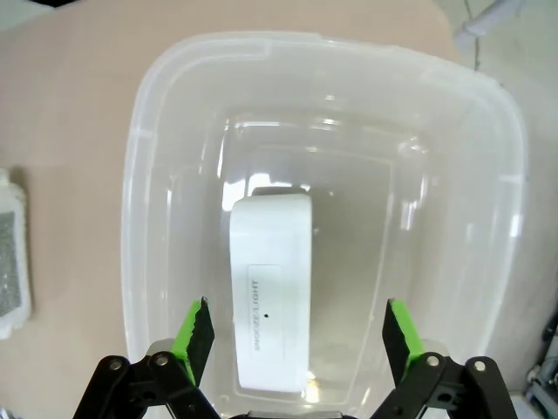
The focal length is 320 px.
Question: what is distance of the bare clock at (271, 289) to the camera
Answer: Roughly 183 millimetres from the viewpoint.

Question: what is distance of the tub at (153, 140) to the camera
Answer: Roughly 150 millimetres from the viewpoint.

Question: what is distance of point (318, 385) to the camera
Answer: Roughly 272 millimetres from the viewpoint.

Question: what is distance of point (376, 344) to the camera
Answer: Roughly 263 millimetres from the viewpoint.

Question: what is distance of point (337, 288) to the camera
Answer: Roughly 256 millimetres from the viewpoint.

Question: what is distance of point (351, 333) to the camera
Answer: Roughly 262 millimetres from the viewpoint.

